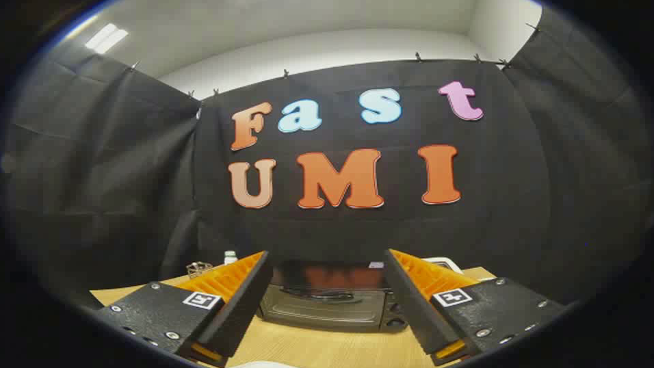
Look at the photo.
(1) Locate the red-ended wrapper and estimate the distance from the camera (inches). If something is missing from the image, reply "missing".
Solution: missing
